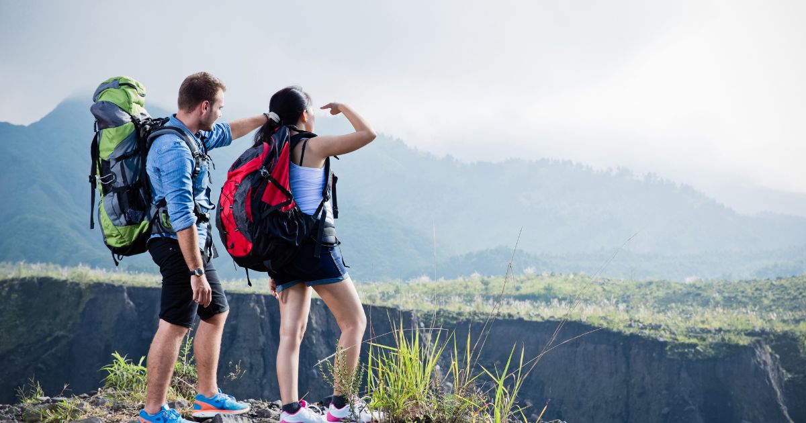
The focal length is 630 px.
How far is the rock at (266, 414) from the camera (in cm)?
431.6
